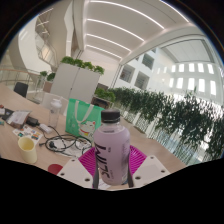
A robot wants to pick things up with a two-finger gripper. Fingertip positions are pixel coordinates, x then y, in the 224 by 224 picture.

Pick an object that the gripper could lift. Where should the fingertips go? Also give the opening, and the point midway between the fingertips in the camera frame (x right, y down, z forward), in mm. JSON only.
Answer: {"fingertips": [[48, 149], [54, 141]], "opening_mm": 83, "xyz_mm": [-329, 185, 359]}

